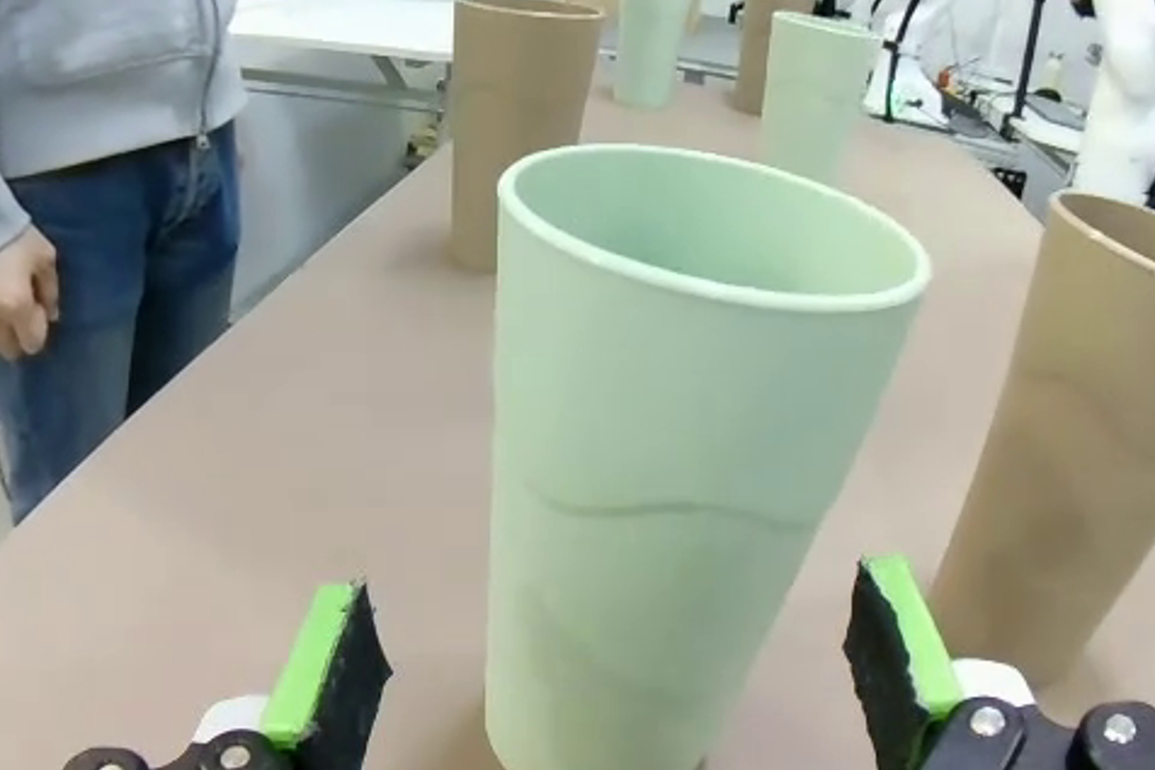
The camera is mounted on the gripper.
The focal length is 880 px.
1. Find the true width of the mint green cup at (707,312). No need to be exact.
73 millimeters
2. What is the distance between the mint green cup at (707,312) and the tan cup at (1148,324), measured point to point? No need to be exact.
152 millimeters
